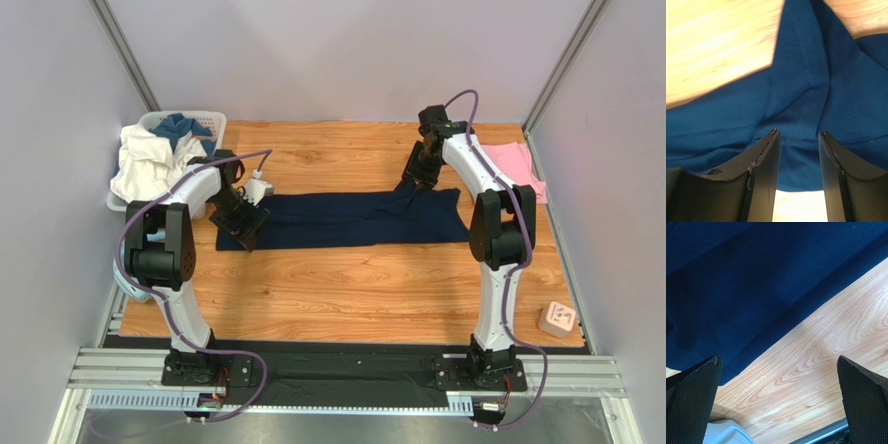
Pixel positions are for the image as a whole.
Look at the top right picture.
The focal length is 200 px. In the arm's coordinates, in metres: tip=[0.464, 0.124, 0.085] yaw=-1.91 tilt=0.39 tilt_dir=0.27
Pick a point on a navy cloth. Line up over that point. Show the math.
Navy cloth: pixel (882, 101)
Spot straight below the gripper: (813, 95)
Offset right in the picture ≈ 0.066 m
Offset up in the picture ≈ -0.001 m
Picture right, in the arm's axes = (cos(yaw), sin(yaw)) = (cos(-1.91), sin(-1.91)) = (-0.333, -0.943)
Picture up, in the arm's axes = (-sin(yaw), cos(yaw)) = (0.943, -0.333)
Move = offset right * picture right + offset up * picture up = 0.066 * (-0.333, -0.943) + (-0.001) * (0.943, -0.333) = (-0.023, -0.062) m
New position = tip + move = (0.464, 0.124) + (-0.023, -0.062) = (0.441, 0.062) m
Distance to move = sqrt((-0.023)^2 + (-0.062)^2) = 0.066 m
Lined up already (within 0.02 m)? 0.066 >= 0.02, so no
